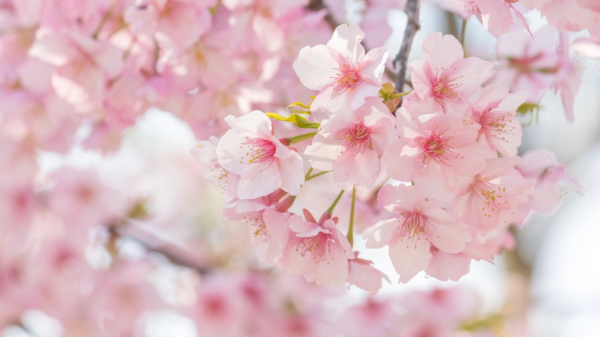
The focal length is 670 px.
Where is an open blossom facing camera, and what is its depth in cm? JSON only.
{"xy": [415, 230], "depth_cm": 21.2}
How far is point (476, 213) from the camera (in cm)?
21.3
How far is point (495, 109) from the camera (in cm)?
21.1
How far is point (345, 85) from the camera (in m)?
0.207
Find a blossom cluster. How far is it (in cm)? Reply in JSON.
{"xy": [381, 150], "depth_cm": 20.9}
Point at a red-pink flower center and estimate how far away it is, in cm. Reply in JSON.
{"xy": [317, 247], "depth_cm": 22.4}
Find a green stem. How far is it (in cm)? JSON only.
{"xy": [352, 218], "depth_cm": 23.5}
